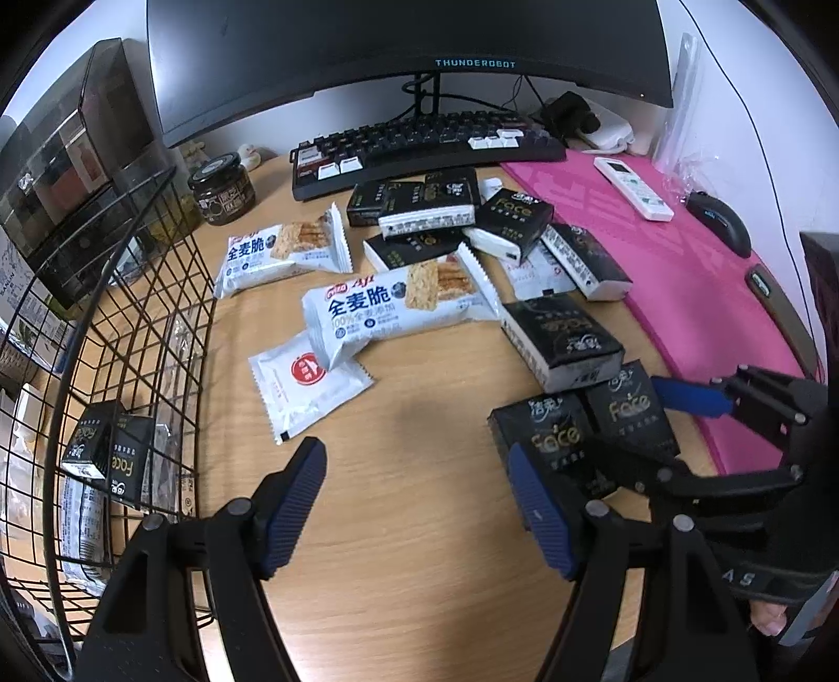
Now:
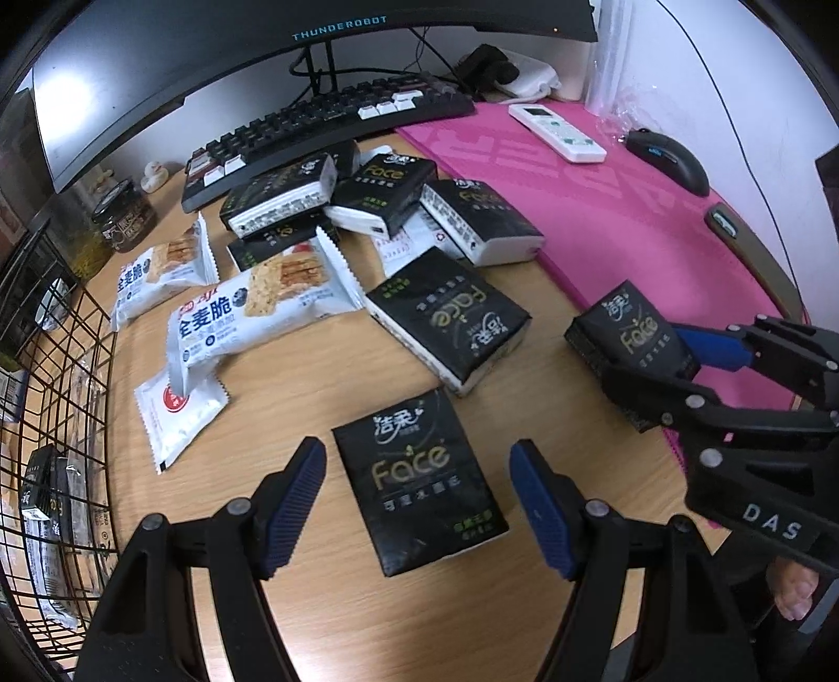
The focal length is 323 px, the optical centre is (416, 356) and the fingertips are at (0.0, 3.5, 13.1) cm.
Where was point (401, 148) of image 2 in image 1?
[509, 183]
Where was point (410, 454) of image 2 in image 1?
[556, 431]
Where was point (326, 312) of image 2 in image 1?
[470, 317]
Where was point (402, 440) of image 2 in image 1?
[550, 421]
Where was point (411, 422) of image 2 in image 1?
[555, 407]
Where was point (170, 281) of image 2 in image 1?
[301, 261]
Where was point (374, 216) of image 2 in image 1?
[512, 245]
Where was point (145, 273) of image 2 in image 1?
[269, 248]
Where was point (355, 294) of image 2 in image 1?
[496, 307]
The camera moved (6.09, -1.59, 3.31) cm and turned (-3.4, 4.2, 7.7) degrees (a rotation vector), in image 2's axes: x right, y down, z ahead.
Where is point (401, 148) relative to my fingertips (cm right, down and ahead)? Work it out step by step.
Match in image 1: (509, 183)
Lens distortion: too large to triangulate
Depth ≈ 24.8 cm
Right of the camera ≈ -1.3 cm
Down from the camera ≈ -18.8 cm
Offset = (right, down, depth) − fingertips = (-1.3, -18.8, 24.8) − (0.0, 3.5, 13.1) = (-1.3, -22.3, 11.7) cm
Is that point where the fingertips would close? no
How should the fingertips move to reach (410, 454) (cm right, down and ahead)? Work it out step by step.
Match in image 1: (556, 431)
Lens distortion: too large to triangulate
Depth ≈ 11.3 cm
Right of the camera = (x − centre x) × depth ÷ focal length = (410 − 416) × 11.3 ÷ 323 = -0.2 cm
Down from the camera = (y − centre y) × depth ÷ focal length = (454 − 356) × 11.3 ÷ 323 = 3.4 cm
Offset = (right, down, depth) − fingertips = (-0.2, 3.4, 11.3) − (0.0, 3.5, 13.1) = (-0.2, -0.1, -1.8) cm
Is that point where the fingertips would close? yes
